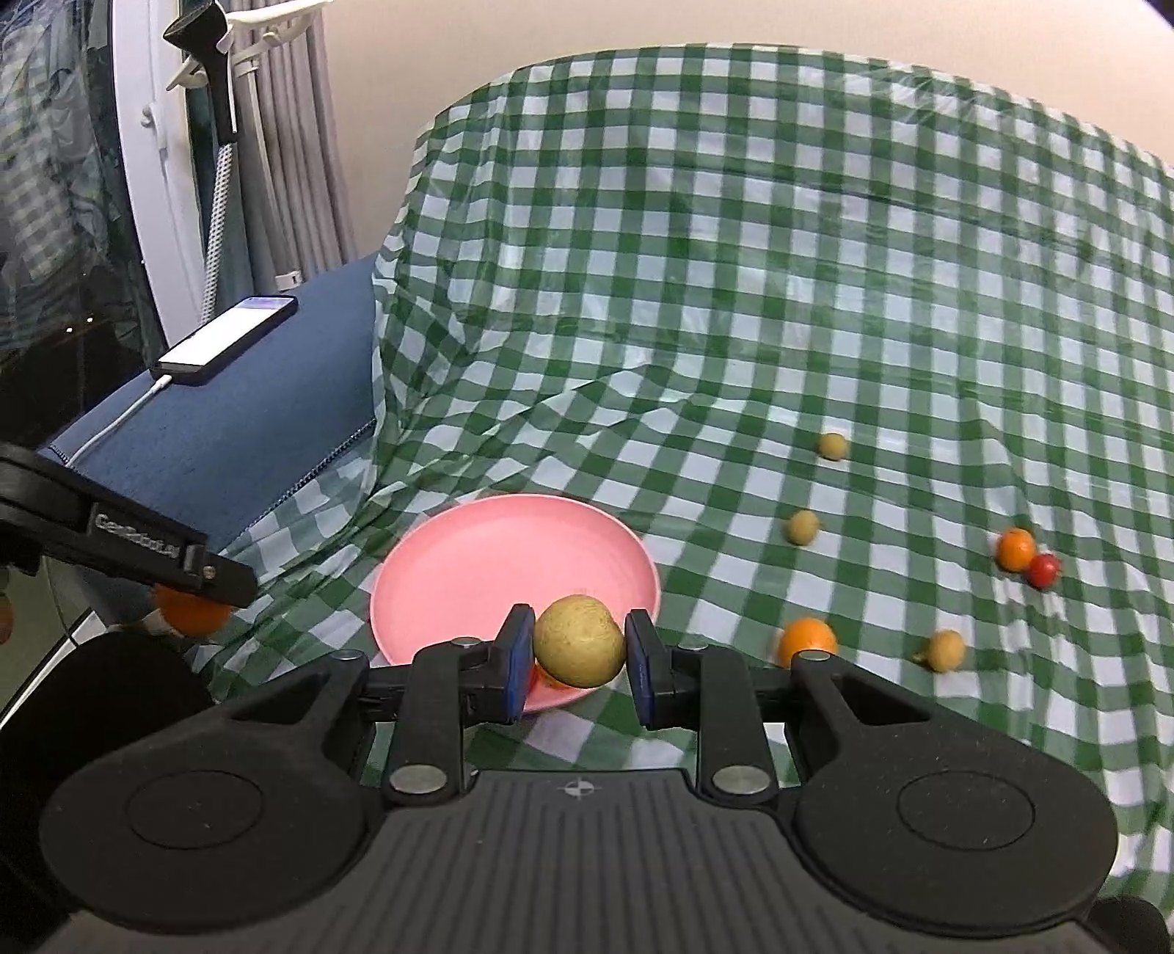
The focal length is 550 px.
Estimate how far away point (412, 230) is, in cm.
62.2
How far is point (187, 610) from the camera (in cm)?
18.3
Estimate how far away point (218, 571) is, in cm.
15.8
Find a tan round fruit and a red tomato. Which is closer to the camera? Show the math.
Tan round fruit: pixel (580, 641), depth ≈ 12.4 cm
Red tomato: pixel (1044, 571), depth ≈ 33.7 cm
Comparison: 12.4 < 33.7
Closer: tan round fruit
